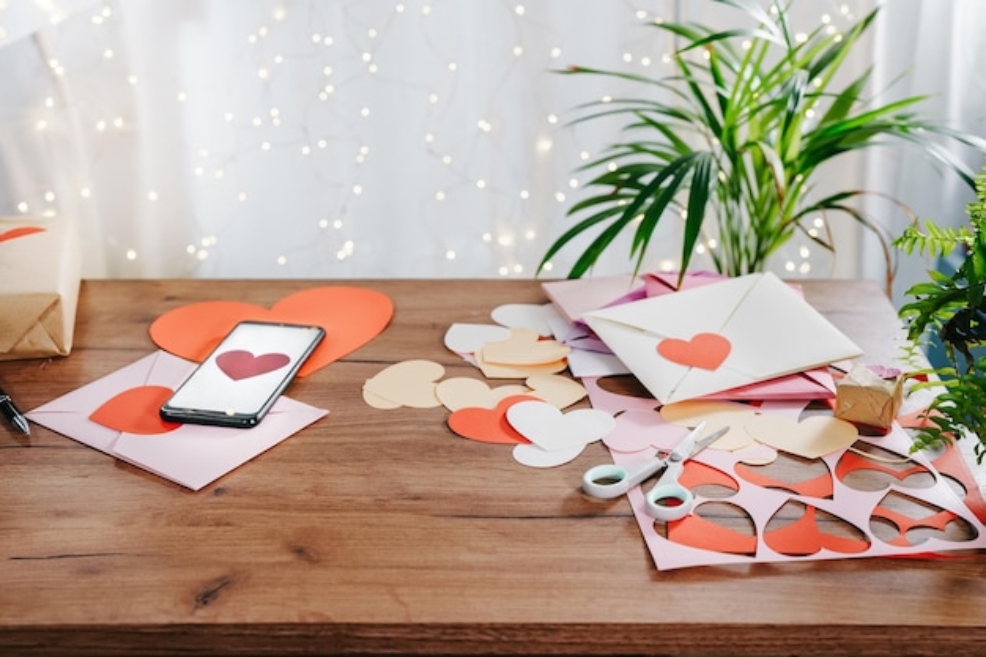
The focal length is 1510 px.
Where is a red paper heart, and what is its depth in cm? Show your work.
Pixel: (296, 309)
Opposite edges: (151, 331), (391, 315)
Apparent size = sqrt((391 - 151)^2 + (331 - 315)^2) = 241 px
Physical size: about 21.2 cm
Distance from the camera = focal length * physical size / apparent size = 1510 * 21.2 / 241 = 132.8 cm
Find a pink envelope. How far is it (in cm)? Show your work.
Pixel: (178, 443)
Opposite edges: (30, 412), (323, 415)
Apparent size = sqrt((323 - 30)^2 + (415 - 412)^2) = 293 px
Physical size: about 22.1 cm
Distance from the camera = focal length * physical size / apparent size = 1510 * 22.1 / 293 = 113.9 cm
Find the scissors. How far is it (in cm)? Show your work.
Pixel: (667, 482)
Opposite edges: (586, 492), (728, 429)
Apparent size = sqrt((728 - 586)^2 + (492 - 429)^2) = 155 px
Physical size: about 10.9 cm
Distance from the camera = focal length * physical size / apparent size = 1510 * 10.9 / 155 = 106.2 cm
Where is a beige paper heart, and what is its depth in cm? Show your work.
Pixel: (802, 434)
Opposite edges: (747, 429), (856, 438)
Apparent size = sqrt((856 - 747)^2 + (438 - 429)^2) = 109 px
Physical size: about 8.1 cm
Distance from the camera = focal length * physical size / apparent size = 1510 * 8.1 / 109 = 112.2 cm
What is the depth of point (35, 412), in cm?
118.8
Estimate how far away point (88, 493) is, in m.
1.08
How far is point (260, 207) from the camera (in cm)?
163.5
